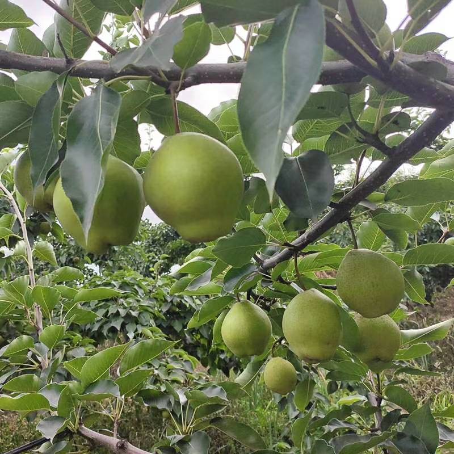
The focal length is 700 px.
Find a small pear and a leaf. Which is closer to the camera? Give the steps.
Small pear: pixel (312, 326), depth ≈ 73.0 cm
Leaf: pixel (88, 150), depth ≈ 49.4 cm
Comparison: 49.4 < 73.0
Closer to the camera: leaf
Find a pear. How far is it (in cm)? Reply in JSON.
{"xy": [194, 185], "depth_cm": 52.5}
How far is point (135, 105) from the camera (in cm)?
60.2
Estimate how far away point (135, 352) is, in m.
0.925
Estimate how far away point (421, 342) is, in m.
1.009
